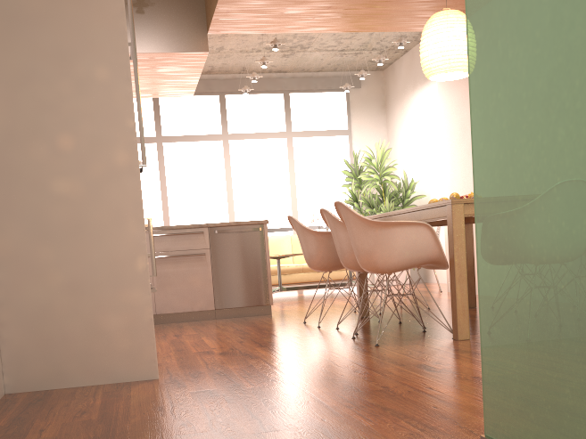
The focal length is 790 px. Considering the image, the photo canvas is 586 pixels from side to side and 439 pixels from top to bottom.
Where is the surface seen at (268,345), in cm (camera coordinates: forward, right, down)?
(495, -15, 79)

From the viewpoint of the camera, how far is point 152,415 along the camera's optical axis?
2.89 metres

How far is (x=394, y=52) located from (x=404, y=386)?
9546 mm

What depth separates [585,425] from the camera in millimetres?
1629

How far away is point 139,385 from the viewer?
366 centimetres

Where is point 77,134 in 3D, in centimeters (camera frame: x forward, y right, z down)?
(381, -101, -39)

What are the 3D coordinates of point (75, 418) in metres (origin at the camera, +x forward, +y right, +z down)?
(2.95, -0.83, 0.76)

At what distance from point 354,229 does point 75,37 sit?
6.05ft

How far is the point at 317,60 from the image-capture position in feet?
40.3

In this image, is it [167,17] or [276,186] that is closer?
[167,17]

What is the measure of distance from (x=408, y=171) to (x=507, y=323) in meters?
10.4

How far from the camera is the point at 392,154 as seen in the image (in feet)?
42.6

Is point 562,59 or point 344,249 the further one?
point 344,249

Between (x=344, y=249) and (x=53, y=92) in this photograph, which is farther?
(x=344, y=249)

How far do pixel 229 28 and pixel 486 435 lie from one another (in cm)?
654

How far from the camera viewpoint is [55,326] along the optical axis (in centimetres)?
373

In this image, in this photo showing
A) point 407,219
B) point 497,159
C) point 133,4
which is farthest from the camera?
point 133,4

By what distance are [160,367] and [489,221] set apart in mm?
2629

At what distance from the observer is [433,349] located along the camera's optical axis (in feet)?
13.8

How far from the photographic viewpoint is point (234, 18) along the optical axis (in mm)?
7762

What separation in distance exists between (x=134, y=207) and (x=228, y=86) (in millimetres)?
9051

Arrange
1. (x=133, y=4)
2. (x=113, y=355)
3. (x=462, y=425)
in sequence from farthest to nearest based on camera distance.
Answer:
(x=133, y=4)
(x=113, y=355)
(x=462, y=425)

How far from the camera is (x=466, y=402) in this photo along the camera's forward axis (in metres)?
2.71
